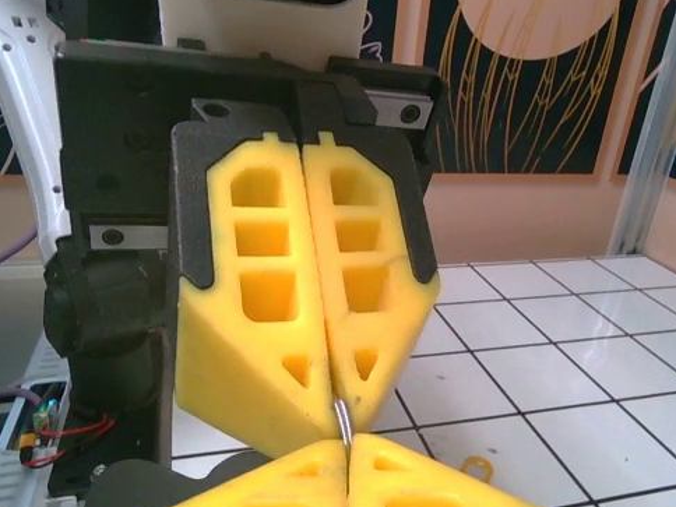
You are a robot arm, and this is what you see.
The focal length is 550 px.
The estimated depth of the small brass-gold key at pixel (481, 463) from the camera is 42.4 centimetres.
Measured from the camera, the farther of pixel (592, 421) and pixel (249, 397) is pixel (592, 421).
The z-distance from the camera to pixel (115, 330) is 38.1 centimetres.
